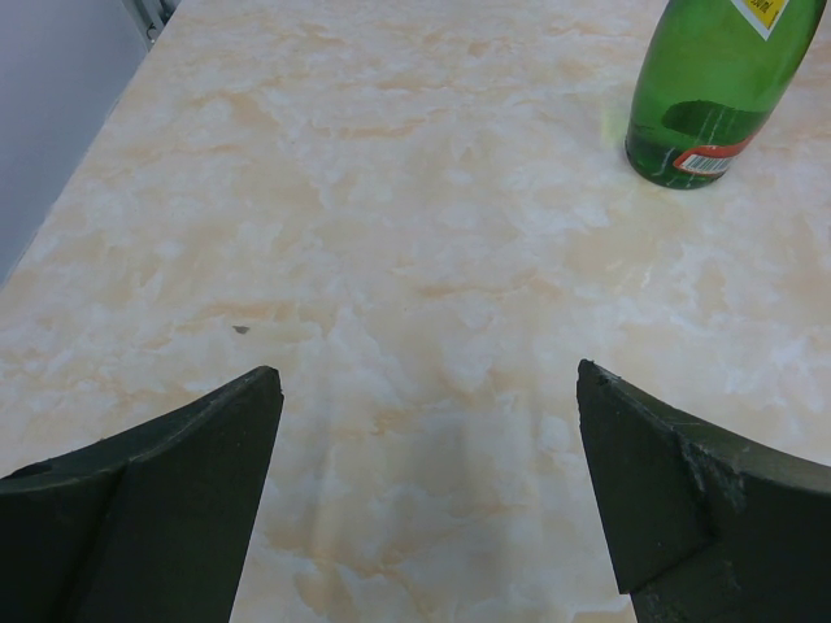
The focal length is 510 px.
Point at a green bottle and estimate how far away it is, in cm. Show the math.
Position in the image: (722, 61)
Opposite edges: (648, 52), (774, 106)
Apparent span = sqrt((774 - 648)^2 + (106 - 52)^2) = 137 px
Real span: about 6.5 cm
Depth = focal length * real span / apparent span = 510 * 6.5 / 137 = 24.2 cm
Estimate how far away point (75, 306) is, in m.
0.274
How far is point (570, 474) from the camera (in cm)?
21.2
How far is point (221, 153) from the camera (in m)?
0.333
